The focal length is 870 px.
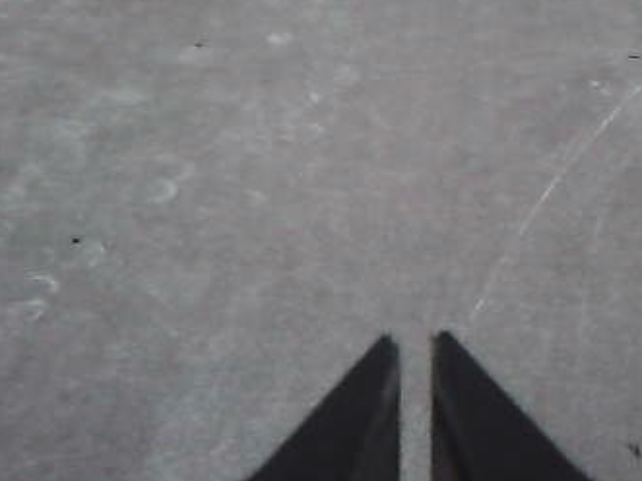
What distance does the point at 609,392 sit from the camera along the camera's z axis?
27.0 cm

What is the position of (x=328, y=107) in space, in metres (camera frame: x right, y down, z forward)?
(0.003, -0.061, 0.402)

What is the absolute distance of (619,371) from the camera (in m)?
0.28

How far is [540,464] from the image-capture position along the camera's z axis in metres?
0.09

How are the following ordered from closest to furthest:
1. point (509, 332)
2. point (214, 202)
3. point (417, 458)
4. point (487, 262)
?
point (417, 458), point (509, 332), point (487, 262), point (214, 202)

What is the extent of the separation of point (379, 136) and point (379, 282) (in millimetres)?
94

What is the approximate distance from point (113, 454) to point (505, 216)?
166 millimetres

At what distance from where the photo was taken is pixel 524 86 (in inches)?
16.46

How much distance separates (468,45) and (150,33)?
16.7 cm

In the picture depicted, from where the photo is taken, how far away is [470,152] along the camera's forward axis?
0.37 meters

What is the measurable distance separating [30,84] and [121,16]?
79 mm

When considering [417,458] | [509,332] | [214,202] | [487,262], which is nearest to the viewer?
[417,458]

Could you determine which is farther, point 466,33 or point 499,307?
point 466,33

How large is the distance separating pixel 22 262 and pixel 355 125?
0.15 m

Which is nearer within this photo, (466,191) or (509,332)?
(509,332)

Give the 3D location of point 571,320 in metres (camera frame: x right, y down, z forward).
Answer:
(0.085, 0.028, 0.294)

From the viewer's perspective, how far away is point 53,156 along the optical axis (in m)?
0.37

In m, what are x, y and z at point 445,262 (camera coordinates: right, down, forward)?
(0.045, 0.008, 0.318)

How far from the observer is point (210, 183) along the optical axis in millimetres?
357

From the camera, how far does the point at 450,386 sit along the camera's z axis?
0.345 ft

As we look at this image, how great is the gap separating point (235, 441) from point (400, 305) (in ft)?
0.24

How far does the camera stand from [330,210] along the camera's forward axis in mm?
343

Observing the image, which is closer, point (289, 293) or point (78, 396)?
point (78, 396)
